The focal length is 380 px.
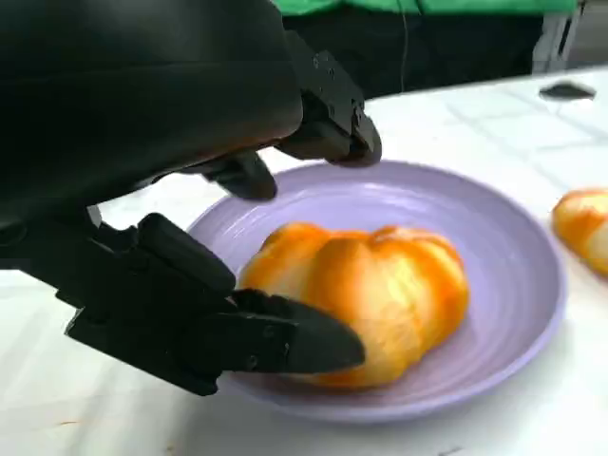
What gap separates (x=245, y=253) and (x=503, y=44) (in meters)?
0.742

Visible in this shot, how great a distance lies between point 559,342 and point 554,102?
1.179ft

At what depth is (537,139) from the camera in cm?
34.6

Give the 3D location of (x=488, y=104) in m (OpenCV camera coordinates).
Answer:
(0.210, -0.147, 0.434)

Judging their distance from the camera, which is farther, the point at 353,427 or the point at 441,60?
the point at 441,60

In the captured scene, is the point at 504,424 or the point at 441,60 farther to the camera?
the point at 441,60

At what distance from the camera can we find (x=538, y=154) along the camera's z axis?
1.052 feet

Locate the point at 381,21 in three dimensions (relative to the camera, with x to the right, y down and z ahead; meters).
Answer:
(0.136, -0.394, 0.700)

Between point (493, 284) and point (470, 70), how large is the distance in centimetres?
69.0

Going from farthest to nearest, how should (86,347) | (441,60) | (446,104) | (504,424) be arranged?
(441,60)
(446,104)
(86,347)
(504,424)

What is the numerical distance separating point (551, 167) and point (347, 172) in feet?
0.546

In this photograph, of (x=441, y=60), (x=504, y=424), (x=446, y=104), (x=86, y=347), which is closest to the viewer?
(x=504, y=424)

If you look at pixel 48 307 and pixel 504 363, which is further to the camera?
pixel 48 307

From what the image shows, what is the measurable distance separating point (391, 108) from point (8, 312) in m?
0.415

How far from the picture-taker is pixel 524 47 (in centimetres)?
72.6

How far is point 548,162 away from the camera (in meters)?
0.306

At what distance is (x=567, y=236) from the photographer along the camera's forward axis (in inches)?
8.53

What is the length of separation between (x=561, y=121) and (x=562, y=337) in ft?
0.960

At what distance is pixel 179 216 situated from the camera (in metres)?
0.298

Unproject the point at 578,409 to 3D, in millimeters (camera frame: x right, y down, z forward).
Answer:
(104, 70, 143)

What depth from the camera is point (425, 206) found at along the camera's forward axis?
259mm

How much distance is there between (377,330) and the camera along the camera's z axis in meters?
0.132

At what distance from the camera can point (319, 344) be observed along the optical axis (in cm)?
10.8
